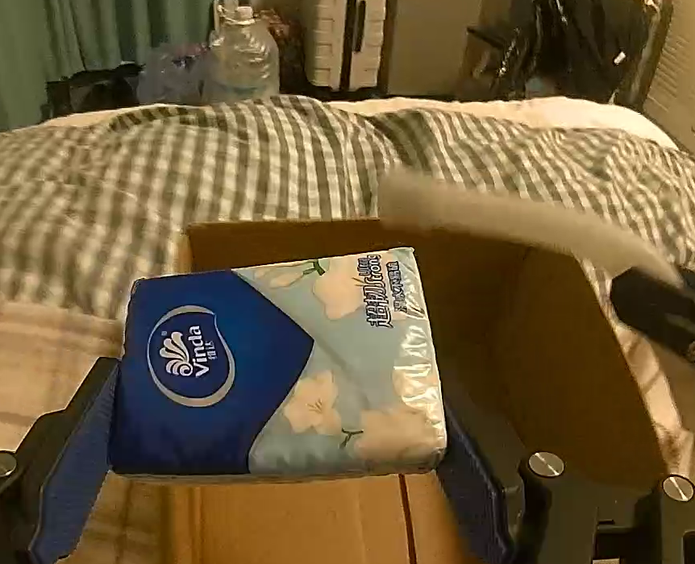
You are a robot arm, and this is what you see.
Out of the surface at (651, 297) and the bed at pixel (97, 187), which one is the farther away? bed at pixel (97, 187)
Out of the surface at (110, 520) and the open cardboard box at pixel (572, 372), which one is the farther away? open cardboard box at pixel (572, 372)
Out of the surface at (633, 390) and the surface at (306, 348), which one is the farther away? surface at (633, 390)
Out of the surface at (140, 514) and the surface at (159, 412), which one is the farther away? surface at (140, 514)
